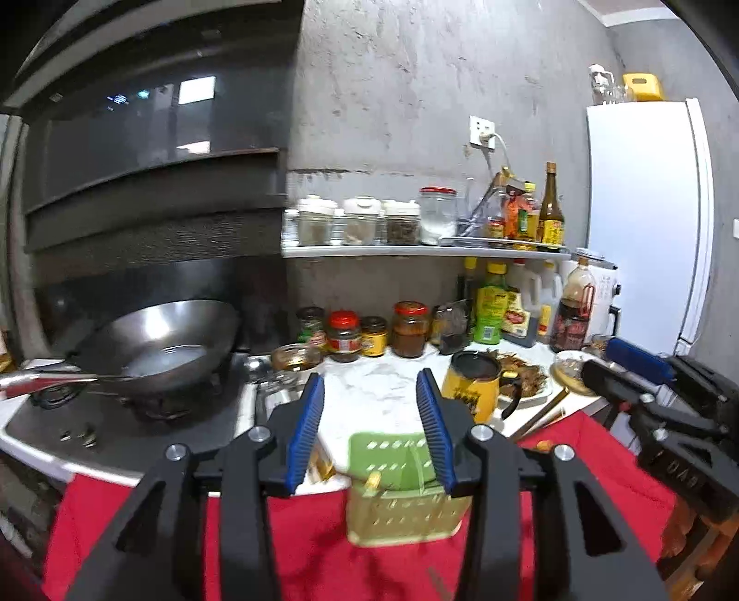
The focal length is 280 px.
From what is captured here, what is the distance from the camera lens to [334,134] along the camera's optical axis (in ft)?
1.86

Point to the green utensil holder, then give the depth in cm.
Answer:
[403,499], 21.6 cm

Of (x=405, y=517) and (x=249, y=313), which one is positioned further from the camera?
(x=249, y=313)

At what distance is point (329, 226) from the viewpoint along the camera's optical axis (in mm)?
553

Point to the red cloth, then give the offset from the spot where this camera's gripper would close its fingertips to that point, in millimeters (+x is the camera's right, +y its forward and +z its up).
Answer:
(300, 546), offset (-80, 115, -243)

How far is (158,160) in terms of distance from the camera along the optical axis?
0.43 m

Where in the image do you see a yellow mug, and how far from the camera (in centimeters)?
(471, 384), 39.7 centimeters

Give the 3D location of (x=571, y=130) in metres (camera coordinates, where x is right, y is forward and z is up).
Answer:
(0.749, 0.688, 0.671)

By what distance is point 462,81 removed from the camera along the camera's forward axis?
57.1 centimetres

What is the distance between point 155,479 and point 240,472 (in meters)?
0.03

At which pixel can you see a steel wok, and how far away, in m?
[157,342], 0.518 m

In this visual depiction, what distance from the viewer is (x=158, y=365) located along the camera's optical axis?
1.572 ft

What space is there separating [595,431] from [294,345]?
68.3 cm

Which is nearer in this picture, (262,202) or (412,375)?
(262,202)

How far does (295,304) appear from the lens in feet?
2.24

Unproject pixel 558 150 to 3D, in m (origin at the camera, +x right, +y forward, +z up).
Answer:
(0.658, 0.707, 0.557)

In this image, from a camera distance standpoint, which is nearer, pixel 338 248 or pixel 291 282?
pixel 338 248

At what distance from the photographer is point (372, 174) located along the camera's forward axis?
622 mm

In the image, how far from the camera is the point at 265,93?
0.44 m

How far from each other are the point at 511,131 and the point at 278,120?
662 mm

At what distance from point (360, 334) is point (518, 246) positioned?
47.2 cm
